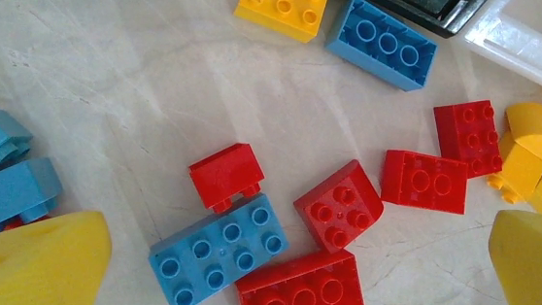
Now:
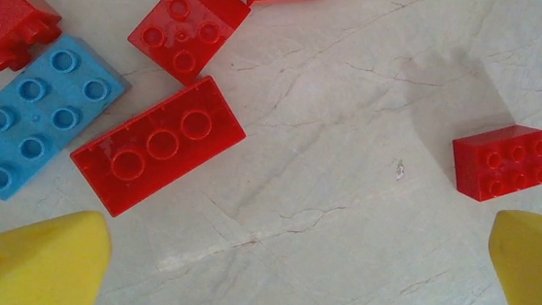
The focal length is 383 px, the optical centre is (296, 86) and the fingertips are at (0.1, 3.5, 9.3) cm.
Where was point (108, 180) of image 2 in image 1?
out of view
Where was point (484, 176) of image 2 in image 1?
out of view
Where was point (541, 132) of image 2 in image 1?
out of view
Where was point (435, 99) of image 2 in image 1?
out of view
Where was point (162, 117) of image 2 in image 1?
[310, 278]
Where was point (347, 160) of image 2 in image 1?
out of view
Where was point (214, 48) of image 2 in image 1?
[359, 232]
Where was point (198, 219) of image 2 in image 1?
out of view
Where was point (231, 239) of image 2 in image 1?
out of view
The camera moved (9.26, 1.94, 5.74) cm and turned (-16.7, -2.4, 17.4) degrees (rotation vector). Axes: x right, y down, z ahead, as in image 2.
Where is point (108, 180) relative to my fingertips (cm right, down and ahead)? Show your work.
In image 1: out of view, so can't triangulate
Estimated depth ≈ 15.4 cm
Right of the camera = (x − centre x) × depth ÷ focal length = (108 − 296) × 15.4 ÷ 383 = -7.6 cm
Down from the camera = (y − centre y) × depth ÷ focal length = (180 − 86) × 15.4 ÷ 383 = 3.8 cm
From the fingertips = (right, down, depth) − fingertips = (-7.6, 3.8, 15.4) − (0.1, 3.5, 9.3) = (-7.7, 0.3, 6.1) cm
Is that point where the fingertips would close? no
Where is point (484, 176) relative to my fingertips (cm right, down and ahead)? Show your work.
In image 1: out of view, so can't triangulate
Estimated depth ≈ 20.7 cm
Right of the camera = (x − centre x) × depth ÷ focal length = (484 − 296) × 20.7 ÷ 383 = 10.2 cm
Down from the camera = (y − centre y) × depth ÷ focal length = (176 − 86) × 20.7 ÷ 383 = 4.9 cm
From the fingertips = (right, down, depth) − fingertips = (10.2, 4.9, 20.7) − (0.1, 3.5, 9.3) = (10.1, 1.4, 11.4) cm
Is that point where the fingertips would close? no
